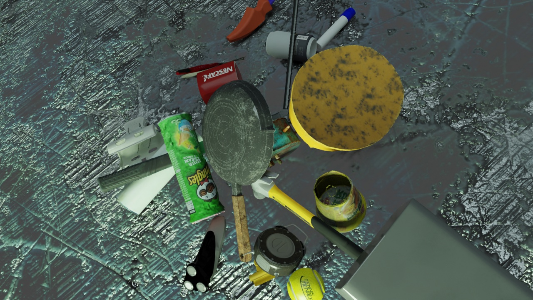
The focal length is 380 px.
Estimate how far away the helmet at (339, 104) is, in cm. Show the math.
Opposite edges: (289, 98), (403, 98)
True size across the view ≈ 23.3 cm
Size in pixels = 403 − 289 = 114 px
Depth = focal length × true size / size in pixels = 380 × 23.3 / 114 = 77.7 cm
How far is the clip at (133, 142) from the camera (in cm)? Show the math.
Opposite edges: (107, 151), (159, 132)
True size across the view ≈ 13.4 cm
Size in pixels = √((159 − 107)² + (151 − 132)²) = 55 px
Depth = focal length × true size / size in pixels = 380 × 13.4 / 55 = 92.6 cm
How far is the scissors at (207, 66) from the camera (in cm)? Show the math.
Opposite edges: (176, 74), (244, 58)
True size across the view ≈ 18.0 cm
Size in pixels = √((244 − 176)² + (74 − 58)²) = 70 px
Depth = focal length × true size / size in pixels = 380 × 18.0 / 70 = 97.7 cm
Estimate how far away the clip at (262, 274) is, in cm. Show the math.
Opposite edges: (254, 261), (274, 278)
True size across the view ≈ 5.0 cm
Size in pixels = √((274 − 254)² + (278 − 261)²) = 26 px
Depth = focal length × true size / size in pixels = 380 × 5.0 / 26 = 73.1 cm
